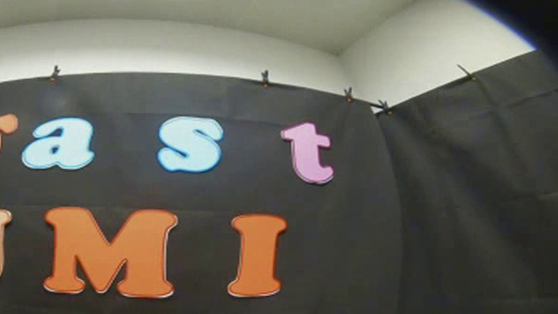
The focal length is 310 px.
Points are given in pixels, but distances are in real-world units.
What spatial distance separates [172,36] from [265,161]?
119.3 centimetres

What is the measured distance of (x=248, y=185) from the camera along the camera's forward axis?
0.842 m

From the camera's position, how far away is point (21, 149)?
0.644 meters

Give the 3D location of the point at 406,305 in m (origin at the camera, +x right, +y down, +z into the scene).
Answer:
(0.487, 0.520, 0.896)

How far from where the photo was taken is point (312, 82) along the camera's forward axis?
6.145 ft

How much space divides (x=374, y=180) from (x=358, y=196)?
10.7 cm

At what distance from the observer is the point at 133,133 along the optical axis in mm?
777

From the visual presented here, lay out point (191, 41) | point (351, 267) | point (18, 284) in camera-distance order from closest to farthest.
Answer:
point (18, 284), point (351, 267), point (191, 41)

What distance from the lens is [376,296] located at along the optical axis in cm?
88.4

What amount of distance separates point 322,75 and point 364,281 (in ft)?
4.852

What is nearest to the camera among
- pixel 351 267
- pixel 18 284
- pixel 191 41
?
pixel 18 284

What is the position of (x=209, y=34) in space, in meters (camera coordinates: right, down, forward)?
(-0.336, -0.866, 1.699)

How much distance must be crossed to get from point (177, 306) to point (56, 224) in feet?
1.318

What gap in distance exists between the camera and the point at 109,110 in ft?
2.547

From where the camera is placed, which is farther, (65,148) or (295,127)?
(295,127)

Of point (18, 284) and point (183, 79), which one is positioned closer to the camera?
point (18, 284)

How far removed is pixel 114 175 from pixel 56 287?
0.374 metres

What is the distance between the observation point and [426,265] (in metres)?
0.902

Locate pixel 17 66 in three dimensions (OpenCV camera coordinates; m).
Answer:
(-1.235, -0.679, 1.127)

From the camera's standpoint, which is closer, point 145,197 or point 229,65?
point 145,197

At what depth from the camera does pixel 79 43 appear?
4.353ft

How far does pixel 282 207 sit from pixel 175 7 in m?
1.536

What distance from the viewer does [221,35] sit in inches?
68.28
